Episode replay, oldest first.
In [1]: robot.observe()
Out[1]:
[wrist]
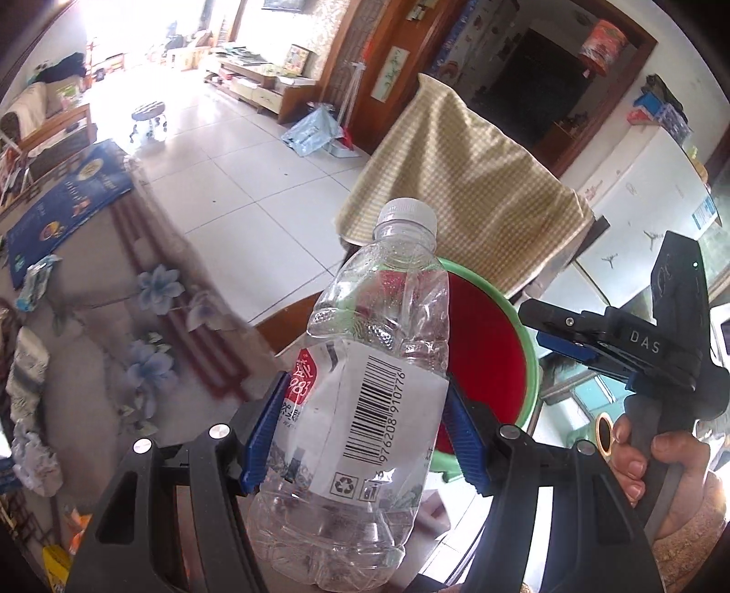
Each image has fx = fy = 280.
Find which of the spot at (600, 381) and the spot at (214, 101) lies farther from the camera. spot at (214, 101)
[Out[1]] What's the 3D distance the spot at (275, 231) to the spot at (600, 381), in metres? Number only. 2.1
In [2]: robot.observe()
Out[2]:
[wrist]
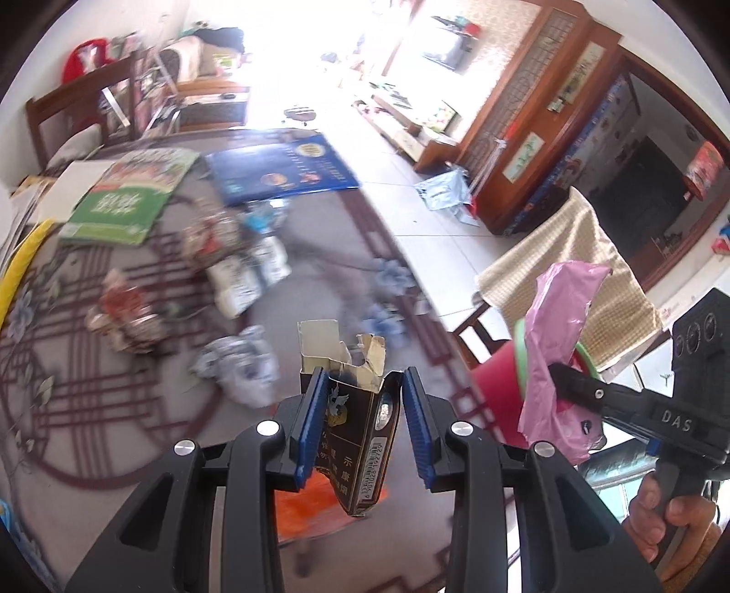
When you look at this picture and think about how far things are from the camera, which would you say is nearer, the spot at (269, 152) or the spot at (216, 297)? spot at (216, 297)
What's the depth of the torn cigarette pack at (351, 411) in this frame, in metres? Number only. 0.1
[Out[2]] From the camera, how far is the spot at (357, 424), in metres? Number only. 0.1
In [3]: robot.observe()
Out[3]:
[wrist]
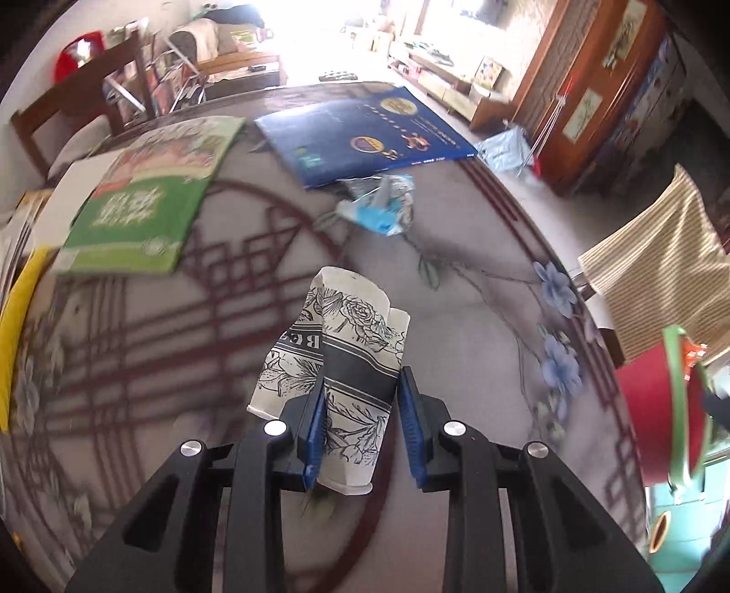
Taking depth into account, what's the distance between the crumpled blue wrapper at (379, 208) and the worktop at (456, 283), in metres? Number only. 0.1
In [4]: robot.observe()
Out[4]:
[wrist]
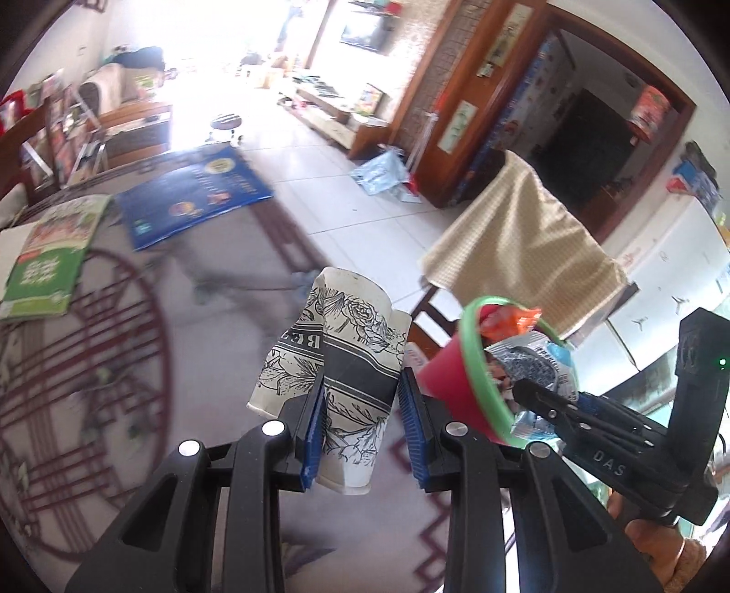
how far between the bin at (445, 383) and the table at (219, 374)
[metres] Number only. 0.3
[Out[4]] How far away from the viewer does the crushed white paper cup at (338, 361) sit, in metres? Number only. 0.1
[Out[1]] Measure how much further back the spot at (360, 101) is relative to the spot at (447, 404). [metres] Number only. 1.6
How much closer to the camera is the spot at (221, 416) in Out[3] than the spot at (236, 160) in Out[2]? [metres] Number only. 0.3
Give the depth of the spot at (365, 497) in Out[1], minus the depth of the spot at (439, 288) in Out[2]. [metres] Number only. -1.5
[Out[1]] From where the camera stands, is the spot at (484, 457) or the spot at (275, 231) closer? spot at (484, 457)
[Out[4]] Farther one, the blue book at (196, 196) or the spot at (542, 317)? spot at (542, 317)
